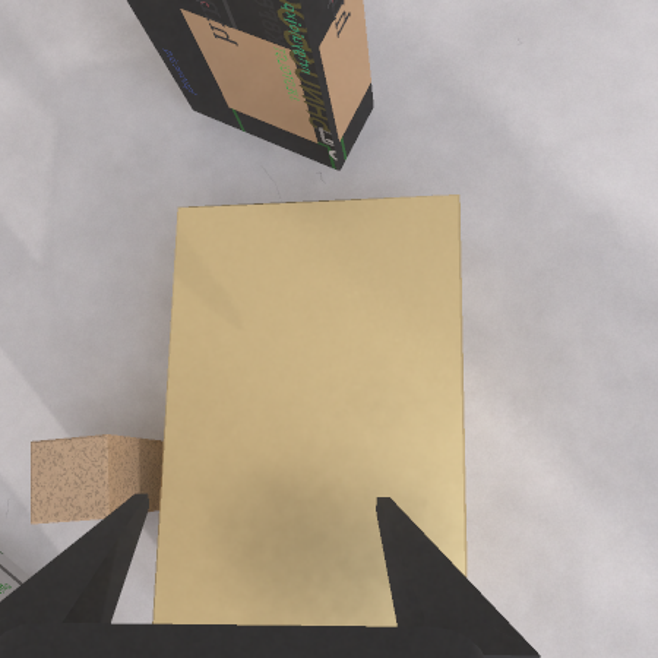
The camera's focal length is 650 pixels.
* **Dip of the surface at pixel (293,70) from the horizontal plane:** 90 degrees
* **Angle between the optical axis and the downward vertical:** 14 degrees
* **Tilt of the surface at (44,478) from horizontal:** 0 degrees
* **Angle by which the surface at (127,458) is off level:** 90 degrees
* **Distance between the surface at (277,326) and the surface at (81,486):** 3.3 inches
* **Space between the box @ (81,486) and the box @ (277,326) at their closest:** 0.4 inches
